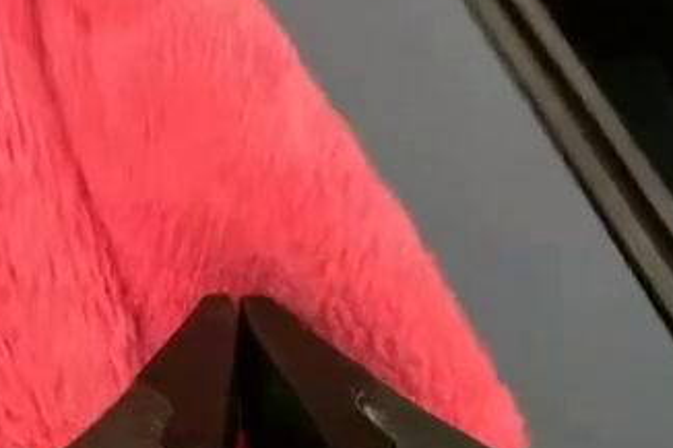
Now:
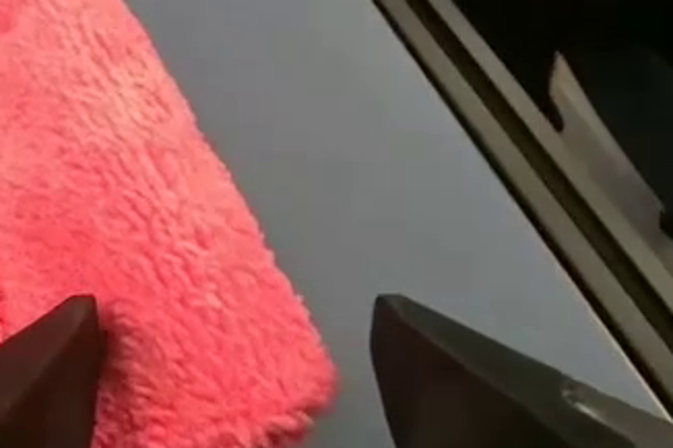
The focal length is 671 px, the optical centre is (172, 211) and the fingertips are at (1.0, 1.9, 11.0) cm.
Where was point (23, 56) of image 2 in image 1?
[161, 61]
